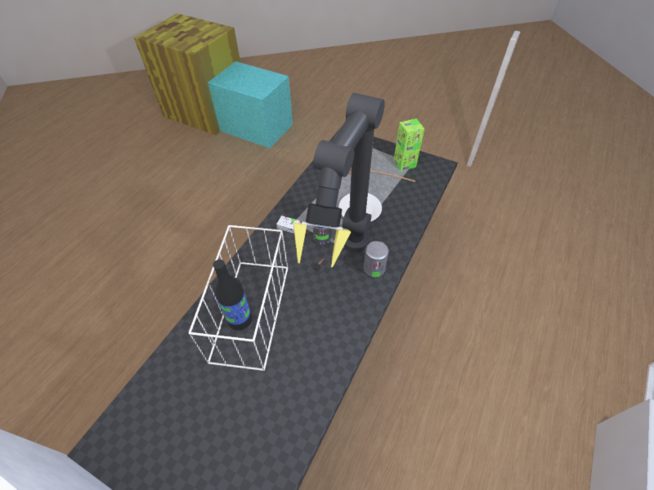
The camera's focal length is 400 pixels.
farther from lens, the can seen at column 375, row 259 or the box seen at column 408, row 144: The box.
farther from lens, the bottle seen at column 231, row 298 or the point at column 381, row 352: The point at column 381, row 352.
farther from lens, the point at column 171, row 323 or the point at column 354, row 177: The point at column 171, row 323.
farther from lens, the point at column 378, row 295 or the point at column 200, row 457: The point at column 378, row 295.
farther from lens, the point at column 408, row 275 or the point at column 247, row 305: The point at column 408, row 275.
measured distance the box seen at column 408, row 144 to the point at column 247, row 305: 2.9 ft.
